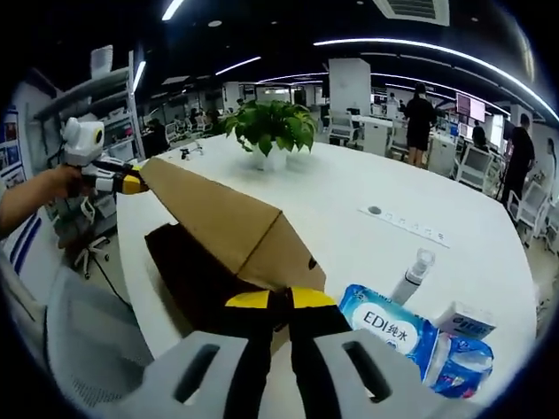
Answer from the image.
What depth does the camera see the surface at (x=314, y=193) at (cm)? ~57.7 cm
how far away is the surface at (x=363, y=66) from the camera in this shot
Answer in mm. ~3912 mm
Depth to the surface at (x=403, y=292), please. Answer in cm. ~20.5 cm
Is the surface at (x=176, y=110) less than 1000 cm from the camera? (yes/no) Yes
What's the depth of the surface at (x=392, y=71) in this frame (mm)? ~3876 mm
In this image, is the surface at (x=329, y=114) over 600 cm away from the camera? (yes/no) No
